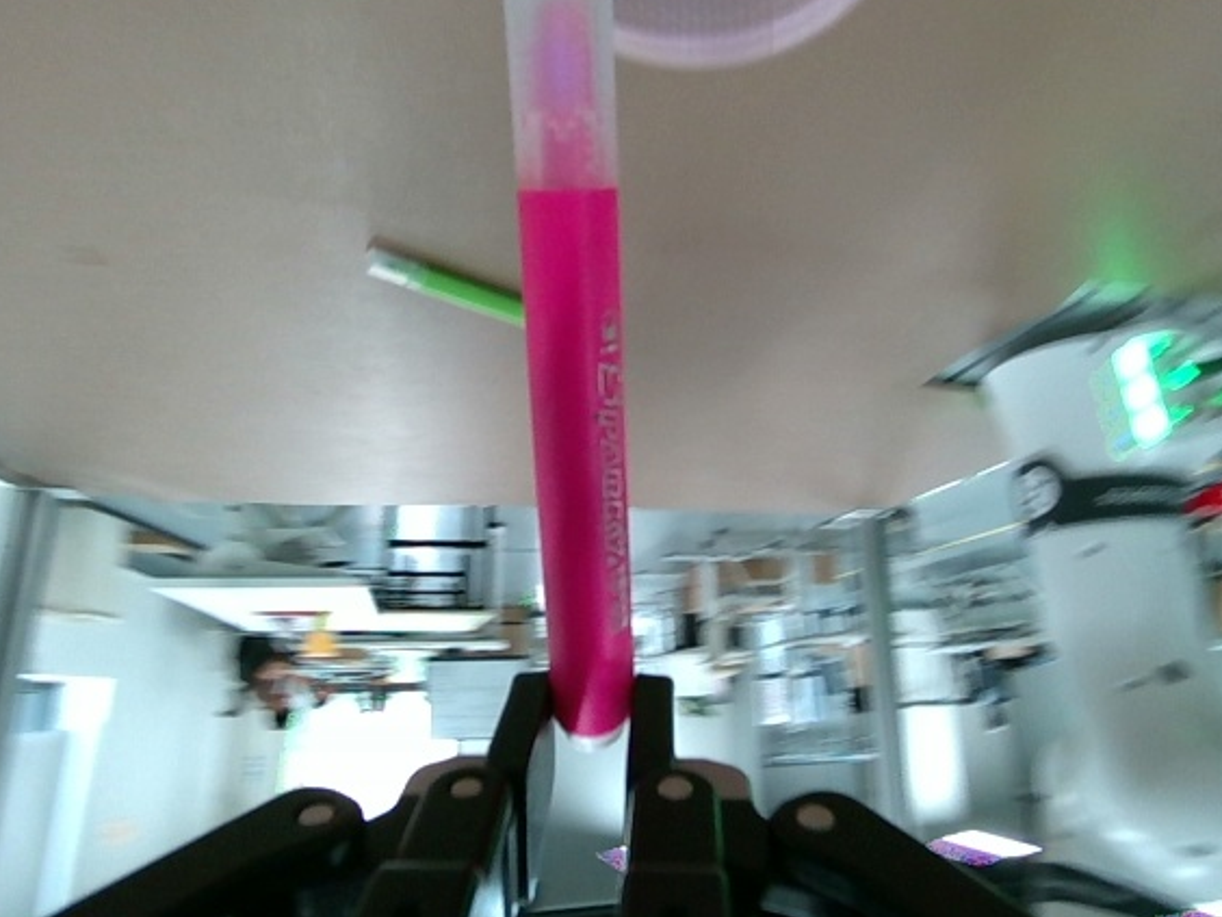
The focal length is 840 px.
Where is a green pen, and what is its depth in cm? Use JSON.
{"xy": [438, 282], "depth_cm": 52.5}
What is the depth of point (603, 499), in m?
0.135
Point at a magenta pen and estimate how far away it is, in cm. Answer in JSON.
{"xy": [557, 1], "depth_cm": 11.0}
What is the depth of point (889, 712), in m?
1.370
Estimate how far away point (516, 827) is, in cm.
12.5
